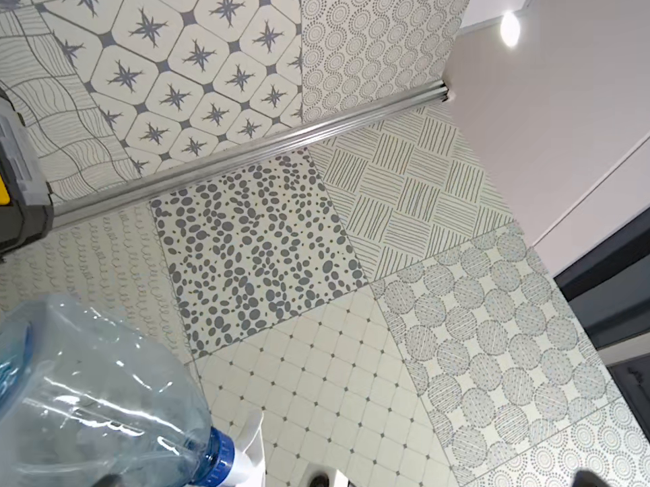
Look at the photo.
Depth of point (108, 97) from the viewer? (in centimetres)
71.7 centimetres, roughly.

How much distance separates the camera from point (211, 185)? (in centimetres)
The camera is 94.4 centimetres from point (211, 185).

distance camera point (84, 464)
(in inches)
Looks like 8.1 inches.

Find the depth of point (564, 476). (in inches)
Maybe 29.1 inches.

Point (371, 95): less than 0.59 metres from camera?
no

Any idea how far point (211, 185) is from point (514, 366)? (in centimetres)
Roughly 67.2 centimetres.

